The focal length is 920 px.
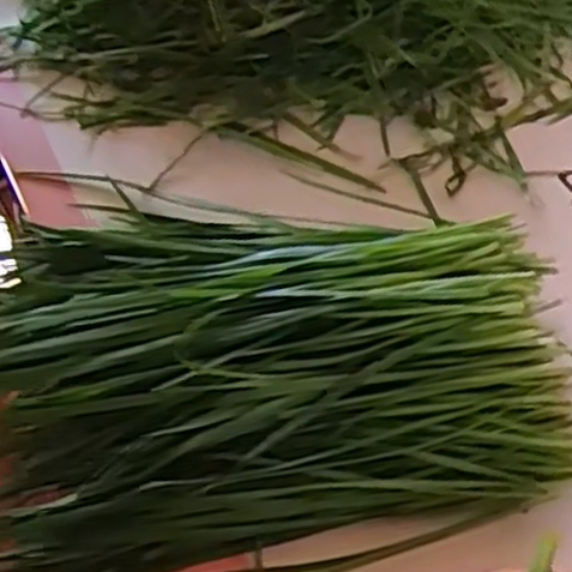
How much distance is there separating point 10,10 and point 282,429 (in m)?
0.474

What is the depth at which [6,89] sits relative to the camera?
719 mm

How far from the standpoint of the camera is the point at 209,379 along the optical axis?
0.487 metres

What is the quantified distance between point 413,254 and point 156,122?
260 millimetres

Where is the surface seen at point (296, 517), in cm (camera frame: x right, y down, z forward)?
(0.6, 11.8, 47.2)

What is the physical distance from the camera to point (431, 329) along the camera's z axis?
487mm

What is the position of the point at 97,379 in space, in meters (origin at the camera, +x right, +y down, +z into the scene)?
(-0.102, 0.051, 0.503)

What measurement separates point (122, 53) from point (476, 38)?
0.272 metres

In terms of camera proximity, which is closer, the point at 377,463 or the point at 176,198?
the point at 377,463

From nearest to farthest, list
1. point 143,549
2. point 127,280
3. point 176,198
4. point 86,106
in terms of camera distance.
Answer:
point 143,549 → point 127,280 → point 176,198 → point 86,106

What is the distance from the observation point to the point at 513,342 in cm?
49.1

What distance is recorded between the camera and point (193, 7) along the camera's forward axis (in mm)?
686

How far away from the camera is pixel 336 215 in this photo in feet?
1.891

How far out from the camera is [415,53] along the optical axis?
69.6 centimetres

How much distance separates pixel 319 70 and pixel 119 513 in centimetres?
37.5

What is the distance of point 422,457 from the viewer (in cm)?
47.9

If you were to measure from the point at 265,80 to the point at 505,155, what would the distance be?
18.6 cm

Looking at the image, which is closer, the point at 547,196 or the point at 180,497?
the point at 180,497

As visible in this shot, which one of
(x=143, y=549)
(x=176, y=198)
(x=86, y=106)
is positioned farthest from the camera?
(x=86, y=106)

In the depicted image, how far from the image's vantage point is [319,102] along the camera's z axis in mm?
684

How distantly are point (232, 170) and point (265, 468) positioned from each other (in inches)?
9.71

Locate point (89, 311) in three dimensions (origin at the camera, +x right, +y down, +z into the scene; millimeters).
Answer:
(-112, 14, 531)

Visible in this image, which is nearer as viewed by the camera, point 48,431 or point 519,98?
point 48,431
